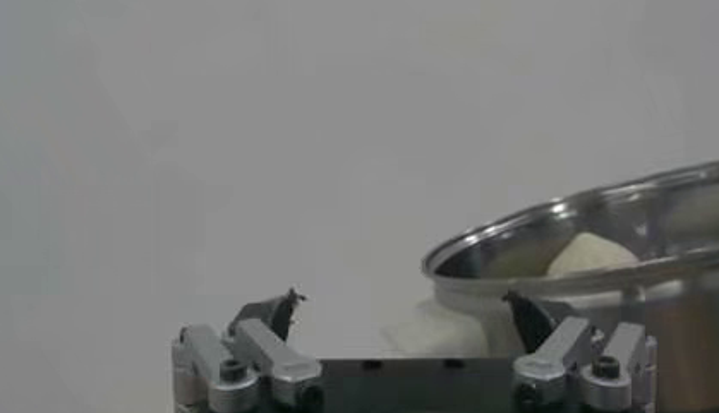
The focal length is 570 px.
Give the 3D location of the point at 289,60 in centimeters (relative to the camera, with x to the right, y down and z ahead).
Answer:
(-8.5, -17.6, 67.7)

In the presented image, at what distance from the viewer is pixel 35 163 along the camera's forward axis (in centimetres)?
66.6

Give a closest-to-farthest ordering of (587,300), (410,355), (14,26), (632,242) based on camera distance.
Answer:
1. (587,300)
2. (410,355)
3. (632,242)
4. (14,26)

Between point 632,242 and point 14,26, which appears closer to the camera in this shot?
point 632,242

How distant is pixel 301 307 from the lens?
715mm

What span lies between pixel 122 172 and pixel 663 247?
1.901ft

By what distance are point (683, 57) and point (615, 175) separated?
0.175 meters

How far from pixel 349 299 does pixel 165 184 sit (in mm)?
265

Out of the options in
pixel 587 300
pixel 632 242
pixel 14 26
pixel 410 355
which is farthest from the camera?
pixel 14 26

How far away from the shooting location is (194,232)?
2.273ft

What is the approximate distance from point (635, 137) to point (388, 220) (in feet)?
1.103

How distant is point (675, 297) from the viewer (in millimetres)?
251

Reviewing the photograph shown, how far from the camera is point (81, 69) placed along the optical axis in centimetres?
65.8

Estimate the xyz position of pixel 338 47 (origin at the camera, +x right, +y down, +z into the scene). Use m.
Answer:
(-0.025, -0.194, 0.679)

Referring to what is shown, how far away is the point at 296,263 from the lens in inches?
27.86

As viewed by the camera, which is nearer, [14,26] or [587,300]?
[587,300]

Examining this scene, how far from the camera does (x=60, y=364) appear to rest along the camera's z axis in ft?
2.290

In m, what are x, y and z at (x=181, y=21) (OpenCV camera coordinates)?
(-0.212, -0.219, 0.661)

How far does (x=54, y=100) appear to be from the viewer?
65.9 centimetres

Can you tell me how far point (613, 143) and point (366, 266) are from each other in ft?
1.160

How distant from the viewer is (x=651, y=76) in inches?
27.64

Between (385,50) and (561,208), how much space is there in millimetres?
308
